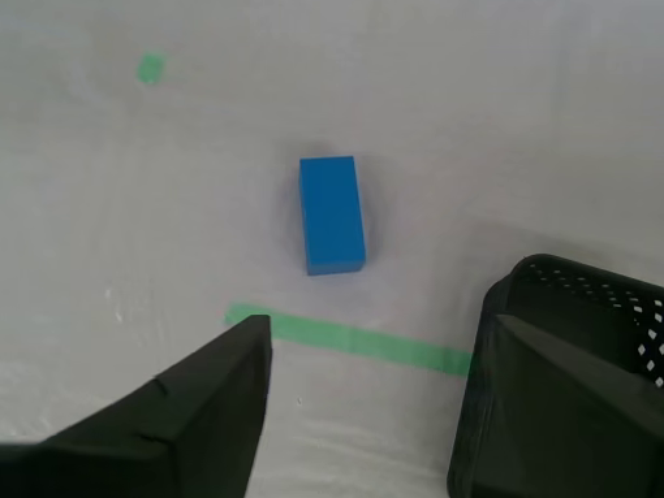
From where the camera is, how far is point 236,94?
0.416 metres

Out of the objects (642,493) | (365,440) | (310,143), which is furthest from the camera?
(310,143)

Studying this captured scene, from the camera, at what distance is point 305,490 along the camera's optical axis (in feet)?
1.147

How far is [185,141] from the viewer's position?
1.322 feet

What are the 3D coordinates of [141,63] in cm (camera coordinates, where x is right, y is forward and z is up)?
(-15.6, 41.7, 15.2)

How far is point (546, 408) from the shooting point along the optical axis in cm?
8.2

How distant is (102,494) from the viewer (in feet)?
0.139

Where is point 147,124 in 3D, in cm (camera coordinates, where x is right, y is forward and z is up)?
(-14.6, 40.4, 9.9)

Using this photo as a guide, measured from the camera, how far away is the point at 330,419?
1.192ft

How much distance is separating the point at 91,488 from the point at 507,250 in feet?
1.299

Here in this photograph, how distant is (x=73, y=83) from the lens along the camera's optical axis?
408mm

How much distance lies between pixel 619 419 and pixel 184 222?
35.7cm

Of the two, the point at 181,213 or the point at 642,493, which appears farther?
the point at 181,213

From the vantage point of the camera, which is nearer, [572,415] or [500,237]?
[572,415]

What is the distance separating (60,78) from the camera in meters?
0.408

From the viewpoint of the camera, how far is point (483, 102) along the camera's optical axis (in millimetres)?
432

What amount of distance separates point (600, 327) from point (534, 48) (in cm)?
24.4

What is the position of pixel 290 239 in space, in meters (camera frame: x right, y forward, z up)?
(-0.032, 0.391, 0.007)

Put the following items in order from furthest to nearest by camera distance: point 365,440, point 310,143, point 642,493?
point 310,143
point 365,440
point 642,493

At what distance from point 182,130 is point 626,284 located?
1.130ft

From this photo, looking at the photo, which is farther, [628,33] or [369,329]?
[628,33]

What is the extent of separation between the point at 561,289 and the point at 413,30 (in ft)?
0.819

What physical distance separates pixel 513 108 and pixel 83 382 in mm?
397
